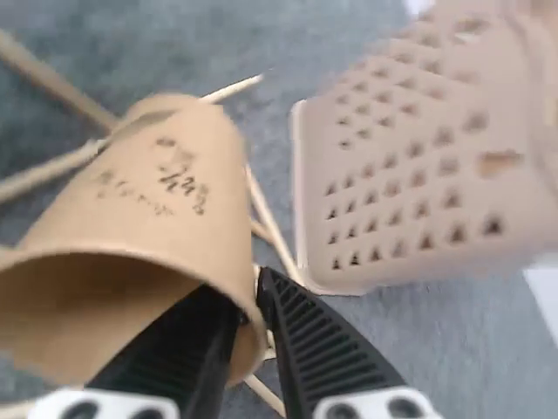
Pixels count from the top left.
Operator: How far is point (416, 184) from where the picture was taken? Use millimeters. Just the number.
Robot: 187
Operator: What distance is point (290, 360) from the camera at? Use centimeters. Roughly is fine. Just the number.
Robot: 9
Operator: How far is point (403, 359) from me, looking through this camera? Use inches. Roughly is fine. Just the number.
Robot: 12
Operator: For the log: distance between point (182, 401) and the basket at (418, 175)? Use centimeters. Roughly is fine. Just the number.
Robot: 15
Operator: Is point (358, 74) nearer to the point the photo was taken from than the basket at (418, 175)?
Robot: No
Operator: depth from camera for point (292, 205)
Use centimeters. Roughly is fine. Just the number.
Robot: 26
